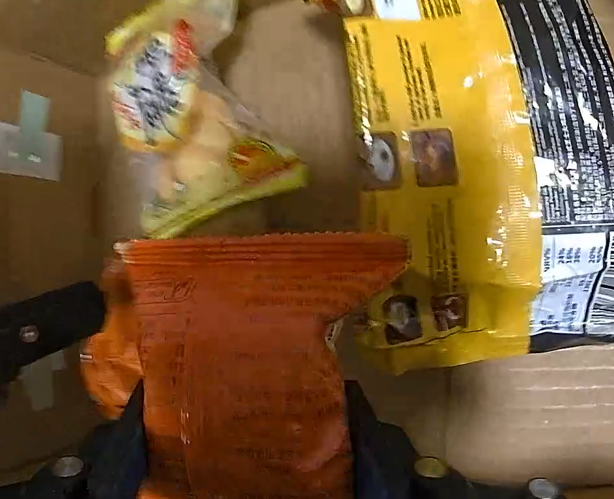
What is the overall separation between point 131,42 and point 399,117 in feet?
0.42

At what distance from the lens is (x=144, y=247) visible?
4.03 inches

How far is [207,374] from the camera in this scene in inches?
3.40

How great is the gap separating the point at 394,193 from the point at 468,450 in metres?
0.12

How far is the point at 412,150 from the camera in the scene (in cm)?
12.8

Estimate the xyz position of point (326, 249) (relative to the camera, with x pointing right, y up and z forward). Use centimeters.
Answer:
(0.5, 0.0, 10.0)

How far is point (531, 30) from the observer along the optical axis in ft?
0.37

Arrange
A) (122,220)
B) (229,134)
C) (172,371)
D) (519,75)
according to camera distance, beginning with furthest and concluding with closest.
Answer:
(122,220) → (229,134) → (519,75) → (172,371)

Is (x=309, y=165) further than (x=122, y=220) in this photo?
No

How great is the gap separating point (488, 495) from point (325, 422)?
0.04m

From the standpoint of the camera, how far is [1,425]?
155 millimetres

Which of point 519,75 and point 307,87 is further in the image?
point 307,87

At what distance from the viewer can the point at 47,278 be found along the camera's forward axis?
0.20 metres

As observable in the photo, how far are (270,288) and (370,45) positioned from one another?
0.09m

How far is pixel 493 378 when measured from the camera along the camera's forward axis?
5.98 inches

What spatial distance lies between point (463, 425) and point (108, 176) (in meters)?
0.25

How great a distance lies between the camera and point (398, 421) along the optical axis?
0.17m

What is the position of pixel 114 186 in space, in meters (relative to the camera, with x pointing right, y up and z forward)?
(-0.120, 0.042, 0.232)

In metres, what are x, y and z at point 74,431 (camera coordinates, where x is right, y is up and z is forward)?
(-0.140, -0.111, 0.198)

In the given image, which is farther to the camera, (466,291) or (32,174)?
(32,174)

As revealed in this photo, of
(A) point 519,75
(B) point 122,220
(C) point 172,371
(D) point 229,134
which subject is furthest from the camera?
(B) point 122,220

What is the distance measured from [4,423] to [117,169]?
0.557ft

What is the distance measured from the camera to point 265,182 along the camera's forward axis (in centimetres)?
16.2
